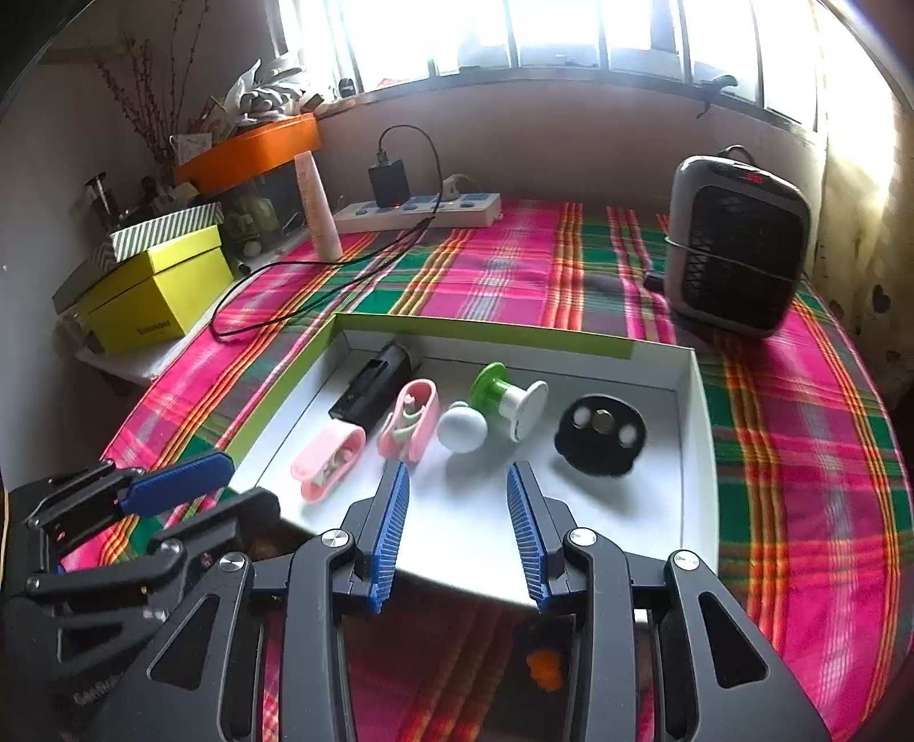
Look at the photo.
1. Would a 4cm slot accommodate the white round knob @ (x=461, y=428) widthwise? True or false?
True
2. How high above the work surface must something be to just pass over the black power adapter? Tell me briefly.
Its top is 8.8cm up.
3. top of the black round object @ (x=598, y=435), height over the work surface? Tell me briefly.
Its top is 2.7cm up.
